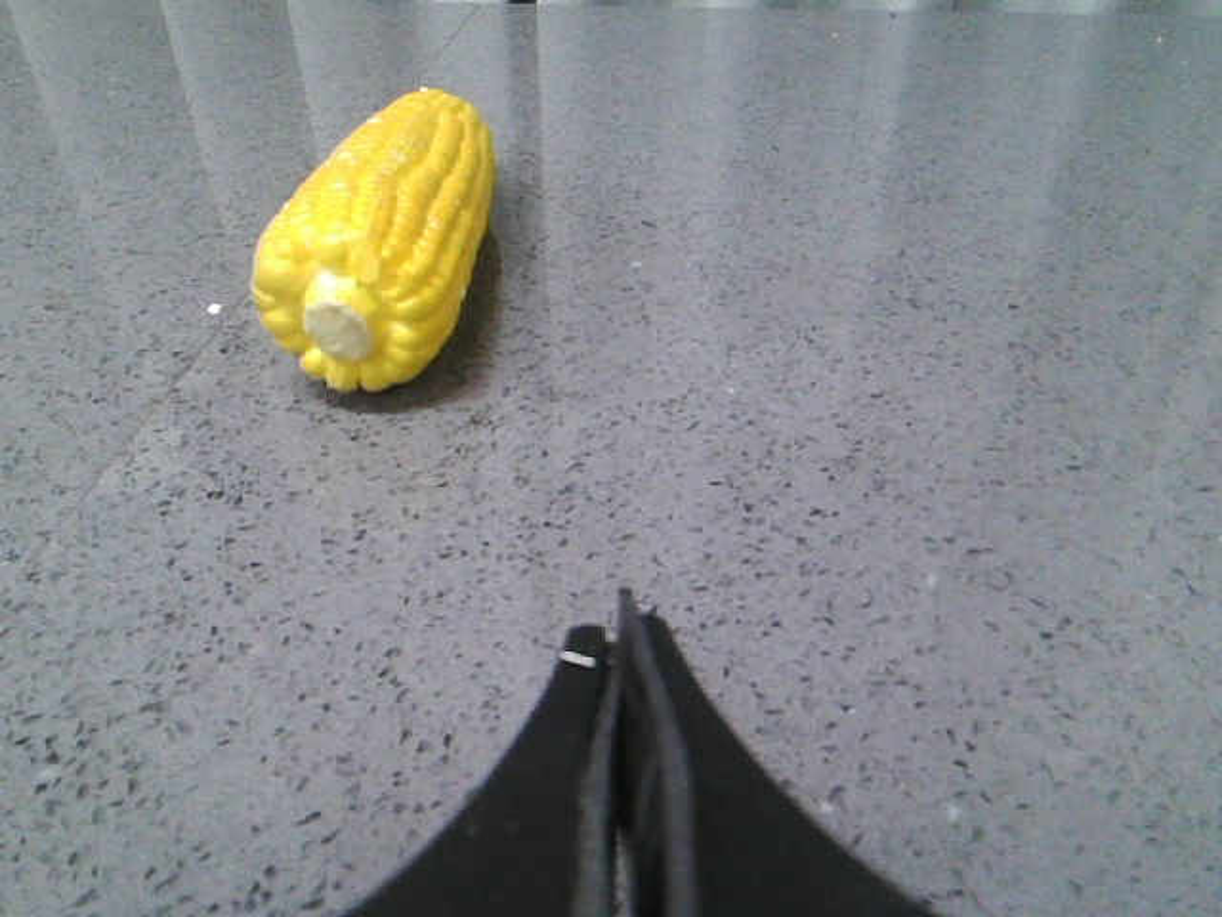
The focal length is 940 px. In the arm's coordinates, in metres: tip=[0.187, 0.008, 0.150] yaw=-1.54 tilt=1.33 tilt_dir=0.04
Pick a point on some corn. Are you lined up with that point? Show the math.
Corn: at (384, 237)
Spot straight below the gripper: (638, 891)
Offset right in the image ~ -0.056 m
Offset up in the image ~ 0.135 m
Image right, in the arm's axes = (cos(yaw), sin(yaw)) = (cos(-1.54), sin(-1.54)) = (0.031, -1.000)
Image up, in the arm's axes = (-sin(yaw), cos(yaw)) = (1.000, 0.031)
Move = offset right * image right + offset up * image up = -0.056 * (0.031, -1.000) + 0.135 * (1.000, 0.031) = (0.133, 0.060) m
New position = tip + move = (0.187, 0.008) + (0.133, 0.060) = (0.320, 0.068) m
Length of the move = sqrt(0.133**2 + 0.060**2) = 0.146 m
Lined up (within 0.02 m)? 0.146 >= 0.02, so no
